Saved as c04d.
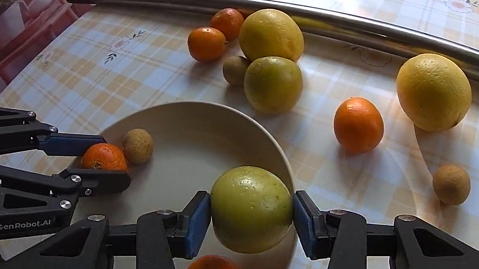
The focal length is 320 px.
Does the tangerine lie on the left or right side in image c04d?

Right.

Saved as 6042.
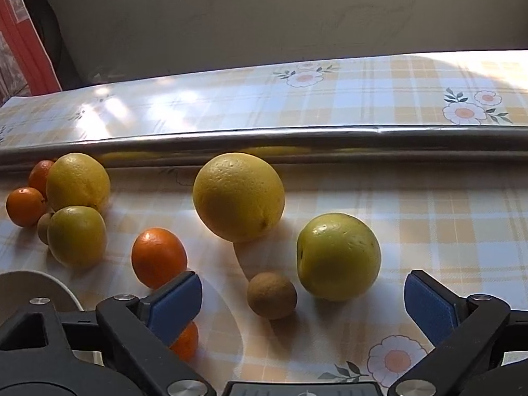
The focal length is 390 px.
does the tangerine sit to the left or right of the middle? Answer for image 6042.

Left.

